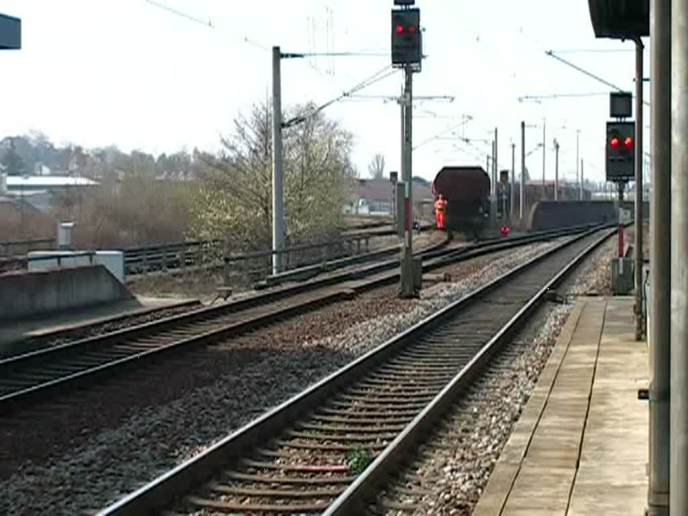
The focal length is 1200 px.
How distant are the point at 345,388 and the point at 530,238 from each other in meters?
53.1

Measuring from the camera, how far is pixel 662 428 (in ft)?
19.9

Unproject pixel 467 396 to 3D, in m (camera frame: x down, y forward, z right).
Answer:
(1.49, 12.97, 1.33)

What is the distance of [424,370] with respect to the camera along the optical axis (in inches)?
586

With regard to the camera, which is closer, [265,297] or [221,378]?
[221,378]

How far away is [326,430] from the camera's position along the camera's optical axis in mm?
10727

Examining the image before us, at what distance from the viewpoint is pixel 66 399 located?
40.2 ft

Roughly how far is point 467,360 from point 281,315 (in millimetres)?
5726

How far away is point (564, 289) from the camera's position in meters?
29.5

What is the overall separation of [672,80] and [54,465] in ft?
23.4

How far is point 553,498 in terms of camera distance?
7672mm

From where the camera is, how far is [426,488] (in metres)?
8.62

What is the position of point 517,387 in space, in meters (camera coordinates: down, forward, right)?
(1.45, 13.51, 1.94)

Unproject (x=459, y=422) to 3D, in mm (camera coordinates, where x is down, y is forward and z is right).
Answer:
(1558, 11422, 1093)

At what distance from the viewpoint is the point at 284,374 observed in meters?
14.3

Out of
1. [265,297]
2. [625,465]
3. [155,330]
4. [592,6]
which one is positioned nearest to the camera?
[625,465]

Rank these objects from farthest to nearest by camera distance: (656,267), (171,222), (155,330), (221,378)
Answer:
(171,222), (155,330), (221,378), (656,267)

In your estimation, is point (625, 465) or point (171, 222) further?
point (171, 222)

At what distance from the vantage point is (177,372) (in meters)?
14.2

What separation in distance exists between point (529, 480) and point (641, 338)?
9.47 metres

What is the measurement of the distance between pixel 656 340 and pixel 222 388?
7.78 metres

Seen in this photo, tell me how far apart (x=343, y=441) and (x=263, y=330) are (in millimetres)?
8745

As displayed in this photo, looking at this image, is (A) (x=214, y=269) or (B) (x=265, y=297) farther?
(A) (x=214, y=269)
